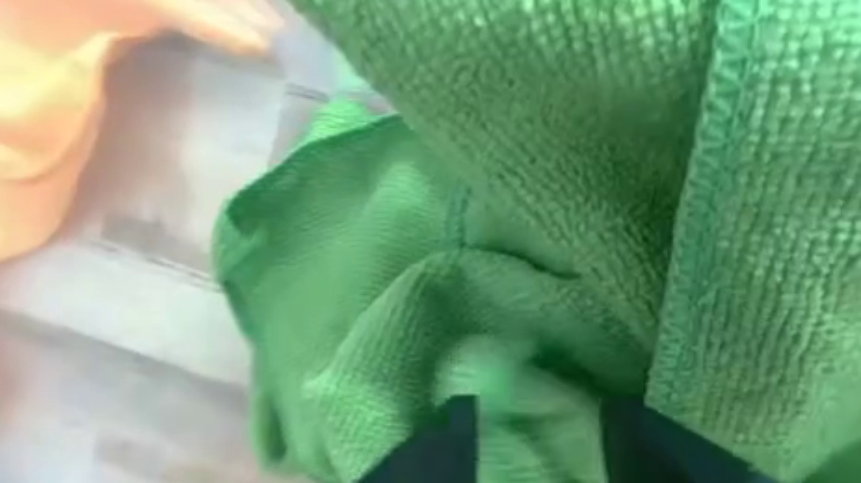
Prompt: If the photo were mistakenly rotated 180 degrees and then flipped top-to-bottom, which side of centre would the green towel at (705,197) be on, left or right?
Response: left

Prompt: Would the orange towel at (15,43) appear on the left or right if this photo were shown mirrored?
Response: right

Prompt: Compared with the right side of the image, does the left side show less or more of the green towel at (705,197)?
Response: less

